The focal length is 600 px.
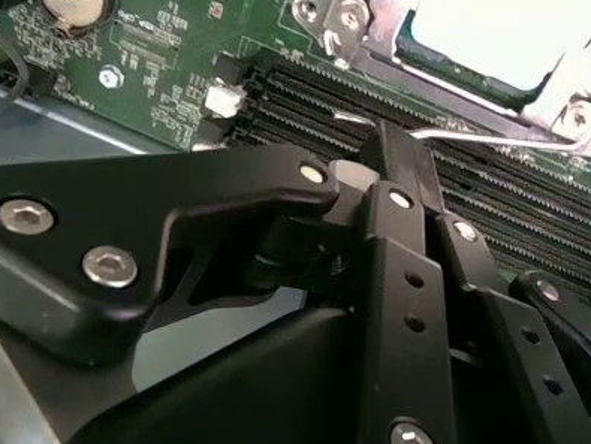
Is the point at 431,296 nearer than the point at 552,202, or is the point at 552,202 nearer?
the point at 431,296

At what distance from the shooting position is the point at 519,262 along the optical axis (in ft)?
0.639

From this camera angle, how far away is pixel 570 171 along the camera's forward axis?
0.174 metres

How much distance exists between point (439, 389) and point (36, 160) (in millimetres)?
151

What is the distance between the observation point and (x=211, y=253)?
10.0 centimetres

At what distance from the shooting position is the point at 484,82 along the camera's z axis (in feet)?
0.529

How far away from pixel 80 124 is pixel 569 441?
0.578 feet

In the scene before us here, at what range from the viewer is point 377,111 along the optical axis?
17.8cm

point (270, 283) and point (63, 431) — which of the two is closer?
point (63, 431)

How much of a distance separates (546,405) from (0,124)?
0.578 ft

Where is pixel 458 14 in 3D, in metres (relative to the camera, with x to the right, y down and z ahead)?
(0.042, -0.054, 0.149)

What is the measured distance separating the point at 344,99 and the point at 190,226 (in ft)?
0.327

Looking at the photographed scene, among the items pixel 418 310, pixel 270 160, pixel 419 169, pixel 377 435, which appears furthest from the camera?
pixel 419 169

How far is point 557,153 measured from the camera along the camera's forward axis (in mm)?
170

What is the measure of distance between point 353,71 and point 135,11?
0.224 ft

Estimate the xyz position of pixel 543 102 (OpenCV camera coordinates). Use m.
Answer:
(0.069, -0.033, 0.158)

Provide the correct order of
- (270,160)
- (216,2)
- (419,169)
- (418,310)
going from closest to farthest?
1. (418,310)
2. (270,160)
3. (419,169)
4. (216,2)

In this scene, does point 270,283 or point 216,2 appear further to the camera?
point 216,2

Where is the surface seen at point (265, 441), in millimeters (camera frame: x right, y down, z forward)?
(-3, 24, 66)

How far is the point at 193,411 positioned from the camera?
65 millimetres

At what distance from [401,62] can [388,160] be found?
0.042m

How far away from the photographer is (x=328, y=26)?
16.3 centimetres

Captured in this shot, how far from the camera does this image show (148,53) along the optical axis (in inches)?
7.35
